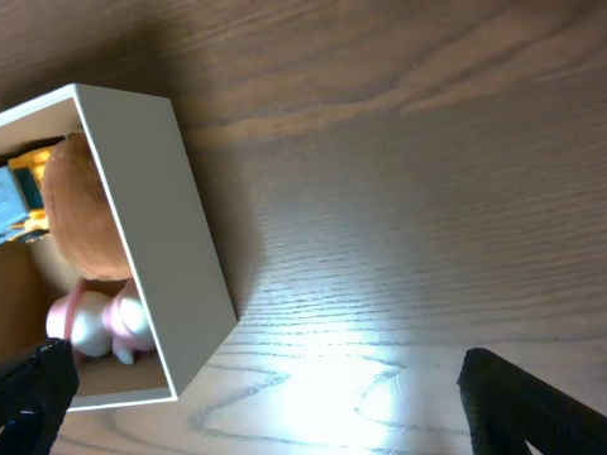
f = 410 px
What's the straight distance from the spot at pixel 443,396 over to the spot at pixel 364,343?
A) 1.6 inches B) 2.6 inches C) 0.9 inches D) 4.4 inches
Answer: B
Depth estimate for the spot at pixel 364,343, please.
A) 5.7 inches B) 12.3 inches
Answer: B
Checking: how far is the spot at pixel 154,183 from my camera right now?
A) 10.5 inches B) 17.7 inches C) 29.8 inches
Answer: A
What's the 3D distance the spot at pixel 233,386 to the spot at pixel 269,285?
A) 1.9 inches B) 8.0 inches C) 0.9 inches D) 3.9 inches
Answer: D
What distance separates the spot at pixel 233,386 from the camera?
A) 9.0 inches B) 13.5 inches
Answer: B
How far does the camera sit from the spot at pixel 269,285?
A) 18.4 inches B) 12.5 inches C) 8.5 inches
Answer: B
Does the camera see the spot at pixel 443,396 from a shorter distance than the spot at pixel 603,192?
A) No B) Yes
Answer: A
